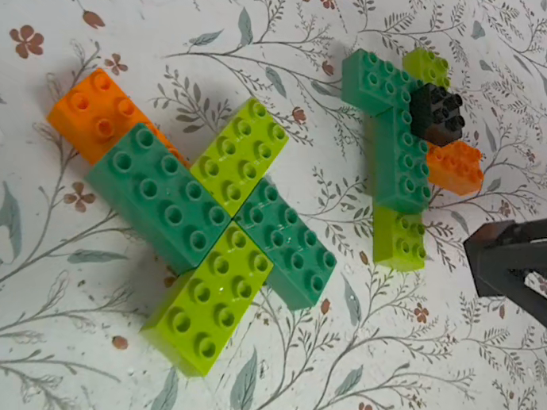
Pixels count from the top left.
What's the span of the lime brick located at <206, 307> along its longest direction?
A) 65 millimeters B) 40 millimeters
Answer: A
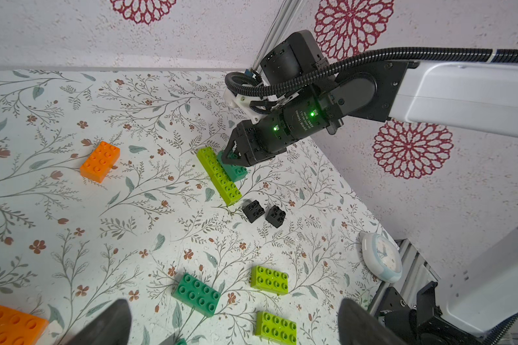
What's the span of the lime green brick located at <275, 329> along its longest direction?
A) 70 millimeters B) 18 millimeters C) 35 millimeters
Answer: A
